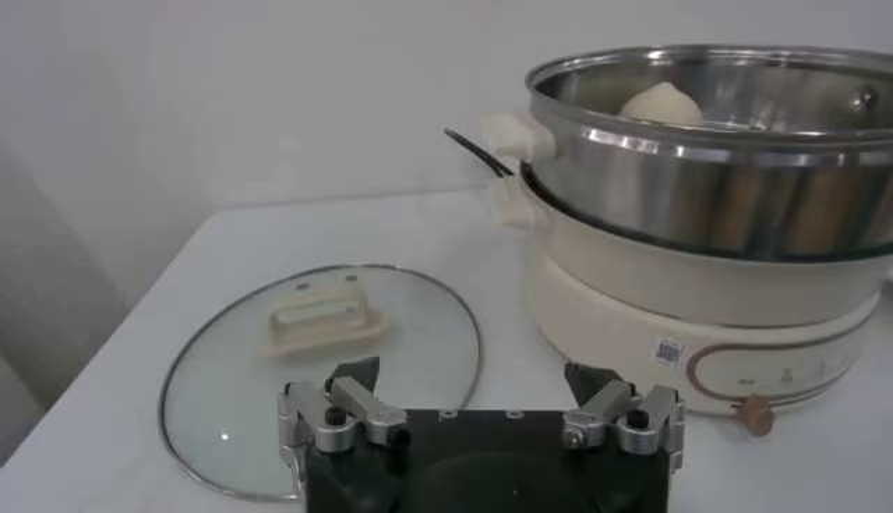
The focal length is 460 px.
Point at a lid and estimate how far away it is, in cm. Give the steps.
Position in the image: (342, 314)
Opposite edges: (170, 451), (456, 294)
Size in pixels = √((456 - 170)² + (451 - 294)²) = 326 px
Physical size ≈ 27.8 cm
Distance = focal length · physical size / size in pixels = 460 · 27.8 / 326 = 39.2 cm
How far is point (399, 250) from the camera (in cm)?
56.3
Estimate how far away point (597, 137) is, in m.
0.276
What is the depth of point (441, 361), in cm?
40.3
